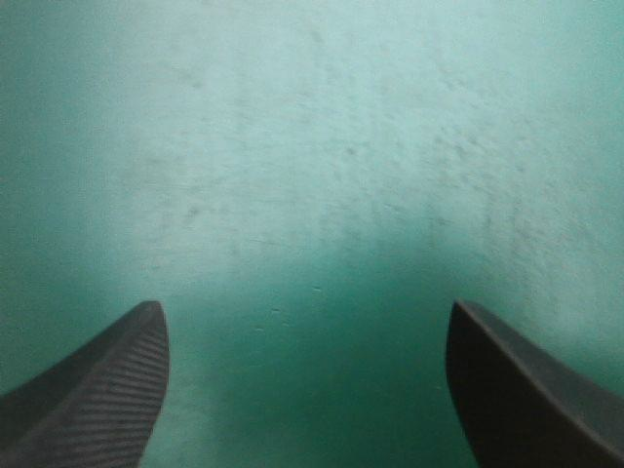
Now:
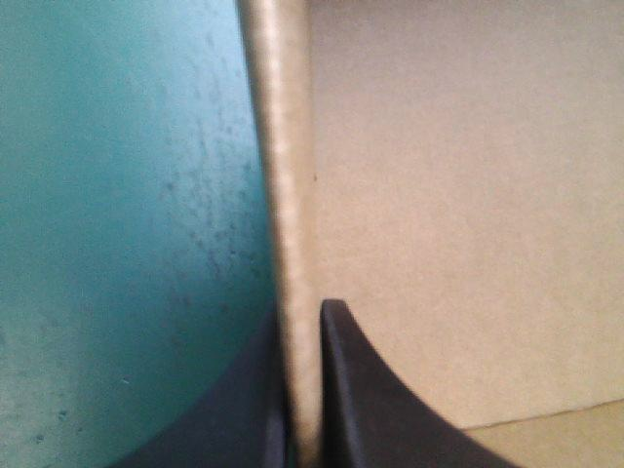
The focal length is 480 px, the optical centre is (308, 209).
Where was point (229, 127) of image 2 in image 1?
[387, 121]
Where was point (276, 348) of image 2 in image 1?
on the gripper
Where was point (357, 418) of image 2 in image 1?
on the gripper
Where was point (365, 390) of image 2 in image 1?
on the gripper
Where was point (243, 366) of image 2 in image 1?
on the gripper
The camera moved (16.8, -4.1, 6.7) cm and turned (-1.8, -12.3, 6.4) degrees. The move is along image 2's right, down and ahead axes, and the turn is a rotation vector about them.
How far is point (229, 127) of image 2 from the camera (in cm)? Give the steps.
Match in image 1: (387, 121)
Lens distortion: small
Without the rotation = (387, 121) rotated by (1.8, 12.3, -6.4) degrees = (487, 85)
Parallax in x = 487 − 229 = 258 px
Pixels from centre = 487 − 308 = 179 px
Depth = (focal length × move right − pixels from centre × move ahead) ÷ parallax = (480 × 16.8 − 179 × 6.7) ÷ 258 = (8064 − 1199.3) ÷ 258 = 6864.7 ÷ 258 = 26.6 cm
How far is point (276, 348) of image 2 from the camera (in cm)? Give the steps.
Match in image 1: it moves with the camera, so can't triangulate
Estimated depth ≈ 9.2 cm
